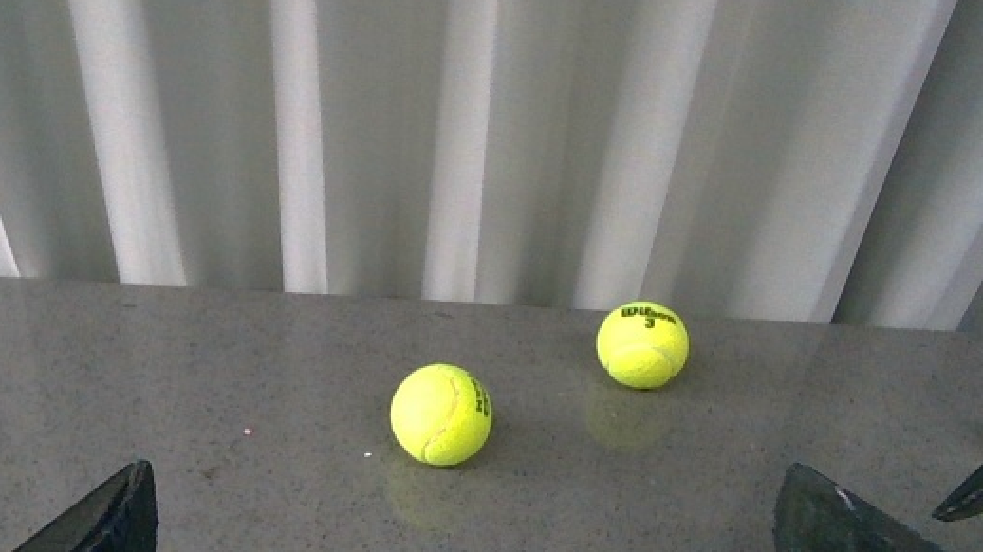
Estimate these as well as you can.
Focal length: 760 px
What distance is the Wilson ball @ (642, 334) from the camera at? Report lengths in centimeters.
About 57.9 centimeters.
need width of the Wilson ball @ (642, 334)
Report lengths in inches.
2.7 inches, roughly.
